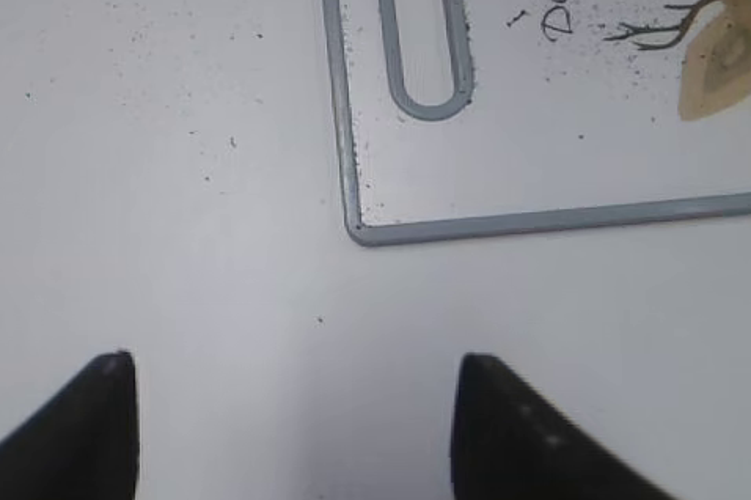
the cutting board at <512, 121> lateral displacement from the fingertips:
Right by 4.2 in
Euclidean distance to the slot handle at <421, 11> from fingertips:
11.8 in
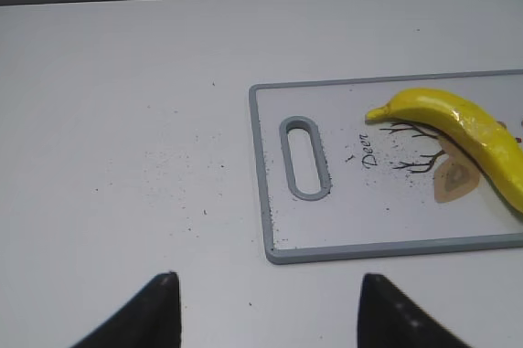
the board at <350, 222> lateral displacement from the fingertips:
Right by 2.9 in
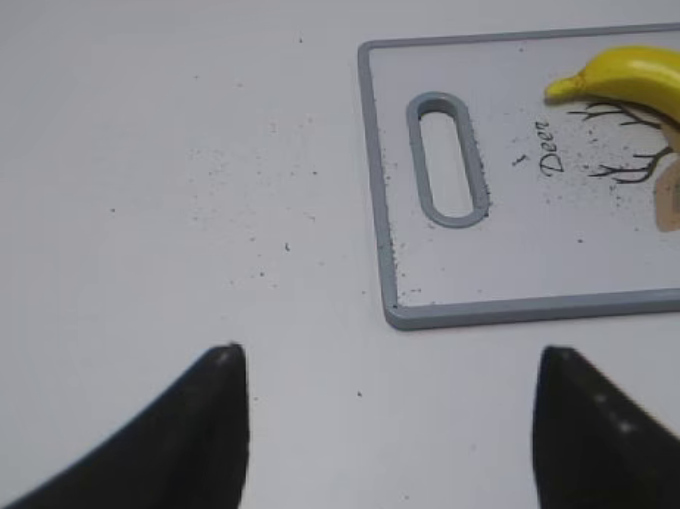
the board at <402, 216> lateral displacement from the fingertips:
Right by 0.4 in
